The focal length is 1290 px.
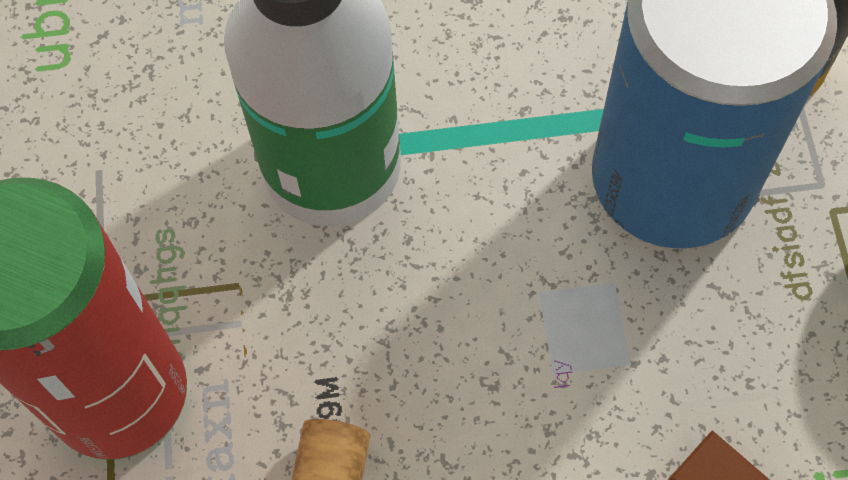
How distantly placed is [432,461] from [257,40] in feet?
0.55

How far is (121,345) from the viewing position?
0.40 metres

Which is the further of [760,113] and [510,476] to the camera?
[510,476]

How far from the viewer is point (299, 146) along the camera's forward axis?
0.45 m

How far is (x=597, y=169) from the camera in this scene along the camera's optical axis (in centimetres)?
49.8

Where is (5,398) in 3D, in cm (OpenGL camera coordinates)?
(-15.8, -6.0, -48.6)

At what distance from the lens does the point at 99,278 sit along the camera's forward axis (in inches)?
14.34

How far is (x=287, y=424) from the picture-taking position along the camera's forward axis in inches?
18.90

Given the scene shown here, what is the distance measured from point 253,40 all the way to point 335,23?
0.03m

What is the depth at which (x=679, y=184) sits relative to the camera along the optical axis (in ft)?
1.48

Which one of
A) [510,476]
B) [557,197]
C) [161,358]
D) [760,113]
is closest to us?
[760,113]

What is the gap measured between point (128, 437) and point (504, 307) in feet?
0.49

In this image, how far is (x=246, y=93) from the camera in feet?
1.42

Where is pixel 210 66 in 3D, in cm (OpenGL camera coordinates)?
(-9.0, 7.3, -54.2)

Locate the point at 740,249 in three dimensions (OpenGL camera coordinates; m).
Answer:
(0.124, -0.004, -0.505)

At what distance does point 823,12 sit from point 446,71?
17.8 cm

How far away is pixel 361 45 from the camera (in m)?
0.42

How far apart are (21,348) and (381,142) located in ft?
0.54

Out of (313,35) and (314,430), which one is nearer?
(313,35)

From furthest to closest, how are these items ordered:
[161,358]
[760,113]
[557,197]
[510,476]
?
[557,197] > [510,476] > [161,358] > [760,113]

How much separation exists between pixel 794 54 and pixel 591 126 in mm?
138

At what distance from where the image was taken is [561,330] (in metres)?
0.49
